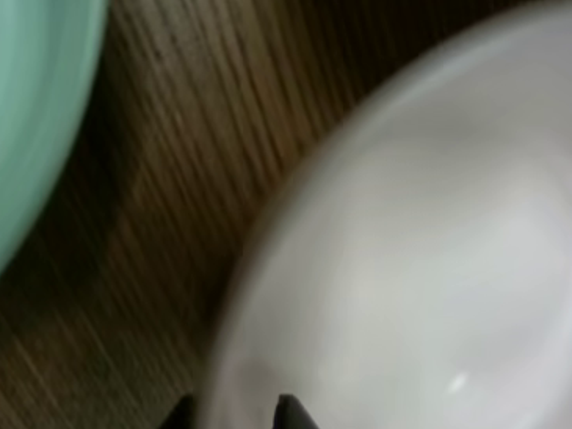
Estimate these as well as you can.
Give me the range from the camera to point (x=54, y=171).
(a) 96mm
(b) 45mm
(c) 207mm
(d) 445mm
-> (a) 96mm
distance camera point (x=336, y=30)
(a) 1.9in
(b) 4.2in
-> (b) 4.2in
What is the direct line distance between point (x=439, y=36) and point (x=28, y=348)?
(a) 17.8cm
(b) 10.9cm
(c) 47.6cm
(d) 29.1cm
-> (b) 10.9cm
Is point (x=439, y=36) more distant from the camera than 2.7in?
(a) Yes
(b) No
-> (a) Yes
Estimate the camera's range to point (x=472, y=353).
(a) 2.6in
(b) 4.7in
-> (b) 4.7in
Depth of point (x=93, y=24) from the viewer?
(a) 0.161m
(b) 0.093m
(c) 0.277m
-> (b) 0.093m
